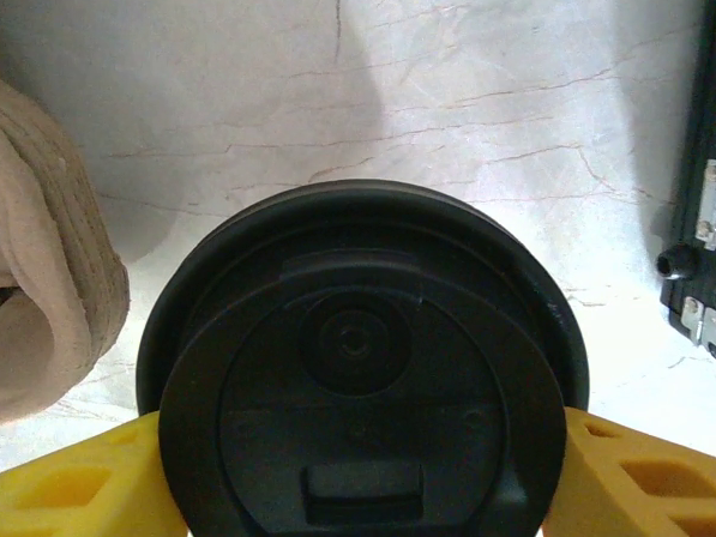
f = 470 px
the table near 457,107 depth from viewpoint: 7.3 inches
viewer distance to the takeout coffee near 359,370: 3.0 inches
est. distance the spot at pixel 326,384 to the table near 457,107: 5.6 inches
distance from camera to the spot at pixel 528,458: 3.1 inches
the spot at pixel 483,305 z distance from camera: 2.8 inches
camera-to-spot at pixel 561,183 distance: 7.9 inches
line length the spot at pixel 528,458 to the spot at pixel 483,305: 1.1 inches
